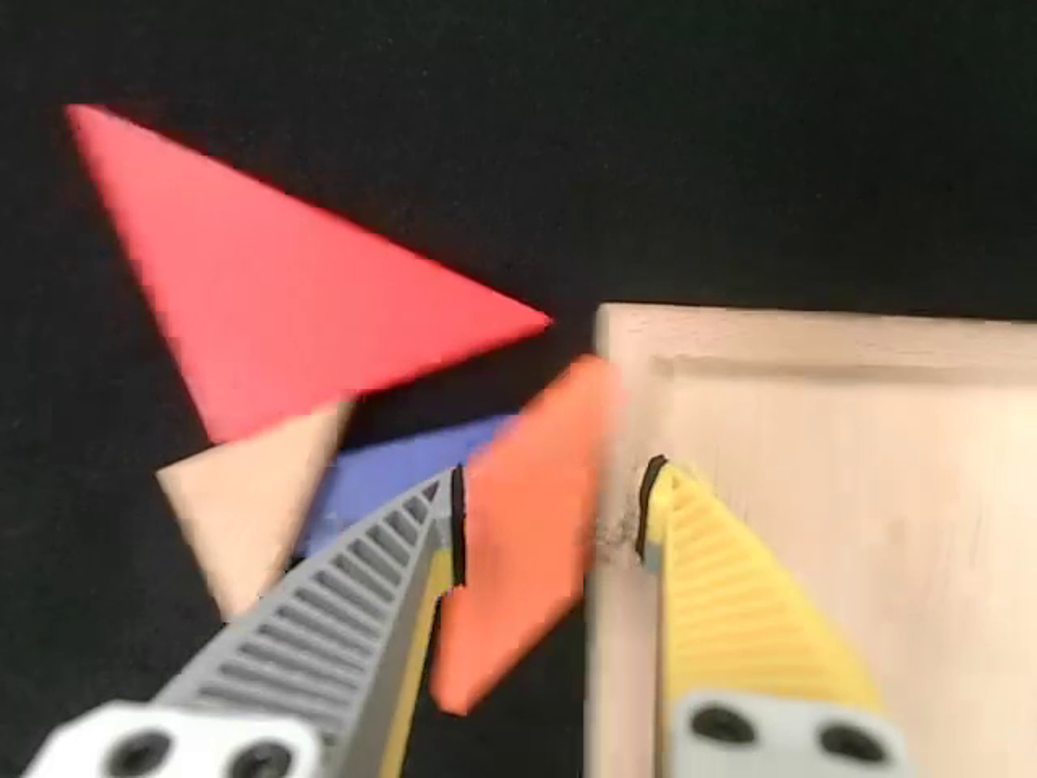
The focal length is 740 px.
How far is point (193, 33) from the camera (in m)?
0.143
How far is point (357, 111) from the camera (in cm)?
14.6
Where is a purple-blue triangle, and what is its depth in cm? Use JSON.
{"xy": [368, 477], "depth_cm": 14.6}
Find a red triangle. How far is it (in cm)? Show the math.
Pixel: (289, 312)
Endpoints: (209, 434), (312, 206)
Span in pixels = sqrt((312 - 209)**2 + (434 - 206)**2) = 250 px
Actual span ~ 4.8 cm
Depth = focal length * actual span / span in pixels = 740 * 4.8 / 250 = 14.2 cm
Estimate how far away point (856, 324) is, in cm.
15.7
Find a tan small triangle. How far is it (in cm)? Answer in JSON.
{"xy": [238, 495], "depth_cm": 13.8}
